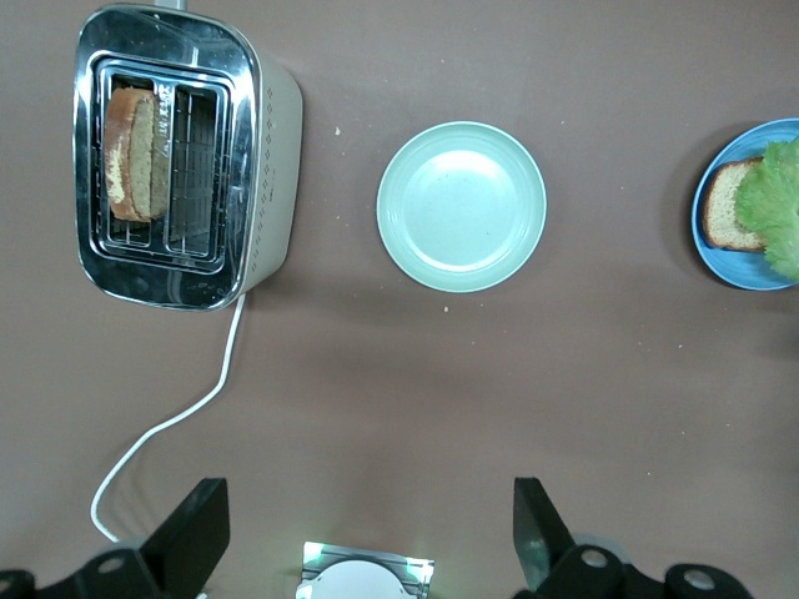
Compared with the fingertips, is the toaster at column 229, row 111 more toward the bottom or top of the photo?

top

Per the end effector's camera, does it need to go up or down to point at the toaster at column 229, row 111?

up

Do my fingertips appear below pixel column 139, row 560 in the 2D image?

no

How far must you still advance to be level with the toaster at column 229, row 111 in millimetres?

249 mm

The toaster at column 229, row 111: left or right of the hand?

left

